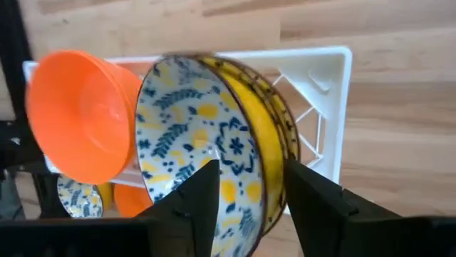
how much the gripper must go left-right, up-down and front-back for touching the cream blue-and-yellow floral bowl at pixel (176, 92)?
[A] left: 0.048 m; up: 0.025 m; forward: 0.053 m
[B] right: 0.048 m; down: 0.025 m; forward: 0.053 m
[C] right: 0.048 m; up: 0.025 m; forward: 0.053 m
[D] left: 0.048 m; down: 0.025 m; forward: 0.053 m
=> [A]
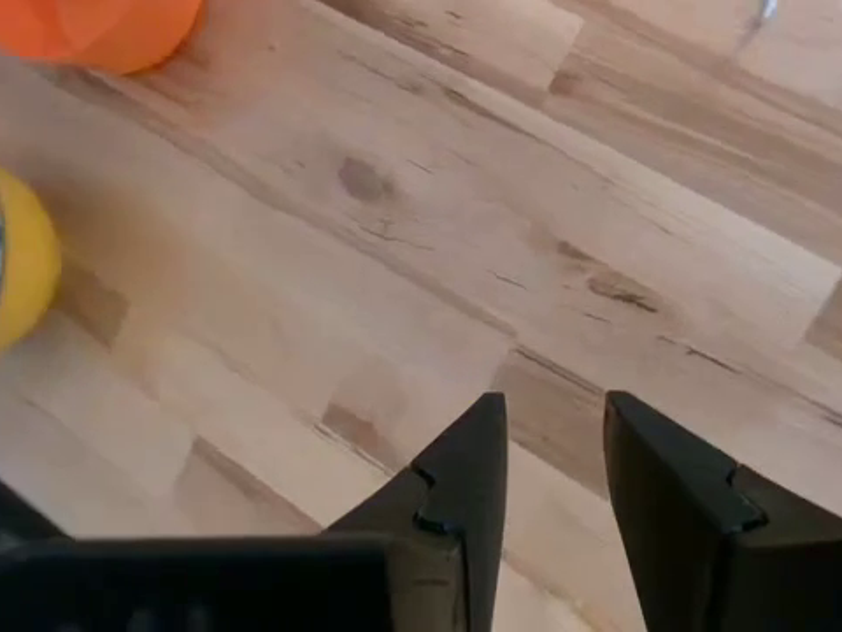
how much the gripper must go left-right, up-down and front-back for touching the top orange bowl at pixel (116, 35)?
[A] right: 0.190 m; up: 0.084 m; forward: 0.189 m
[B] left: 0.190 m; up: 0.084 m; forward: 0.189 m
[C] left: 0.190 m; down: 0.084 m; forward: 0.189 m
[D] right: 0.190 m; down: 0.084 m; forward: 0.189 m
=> [B]
